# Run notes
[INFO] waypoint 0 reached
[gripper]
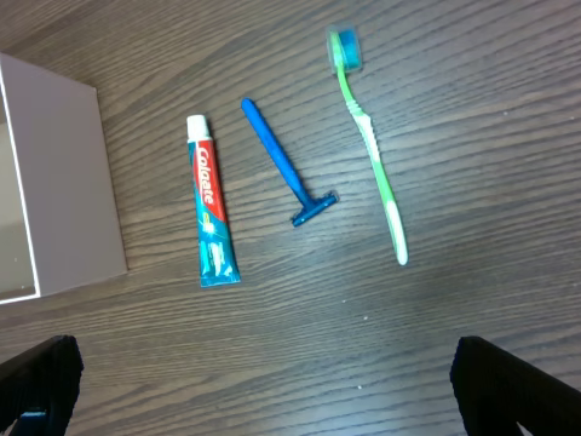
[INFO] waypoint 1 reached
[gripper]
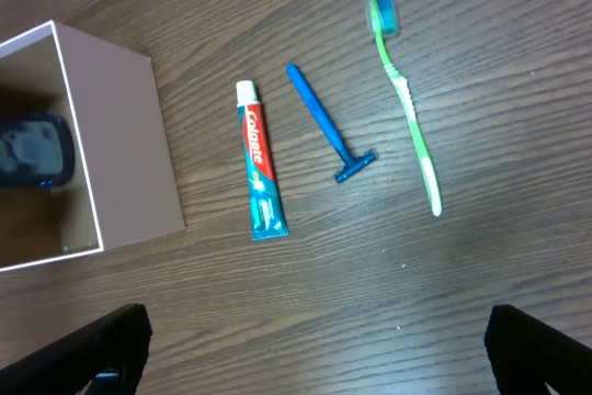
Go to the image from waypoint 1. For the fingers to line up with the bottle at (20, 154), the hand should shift 30 cm to the left.
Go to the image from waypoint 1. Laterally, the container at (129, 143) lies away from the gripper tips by 17 cm to the left.
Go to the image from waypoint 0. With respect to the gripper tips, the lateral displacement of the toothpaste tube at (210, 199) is 4 cm to the left.
